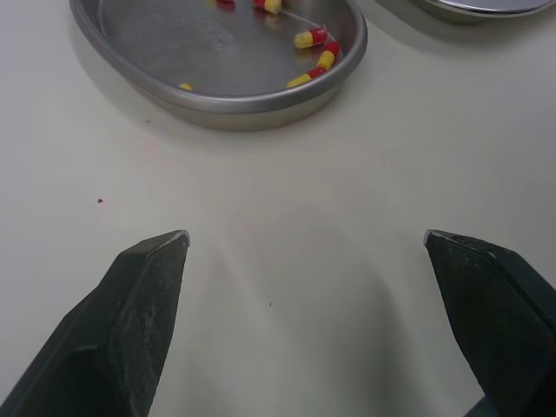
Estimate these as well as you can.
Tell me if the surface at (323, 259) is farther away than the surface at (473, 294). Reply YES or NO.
YES
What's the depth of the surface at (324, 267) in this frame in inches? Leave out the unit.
5.1
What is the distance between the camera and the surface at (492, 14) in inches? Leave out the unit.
6.5
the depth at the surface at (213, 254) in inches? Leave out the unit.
5.1
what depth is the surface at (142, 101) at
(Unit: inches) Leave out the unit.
6.4
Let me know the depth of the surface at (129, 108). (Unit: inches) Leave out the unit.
6.3
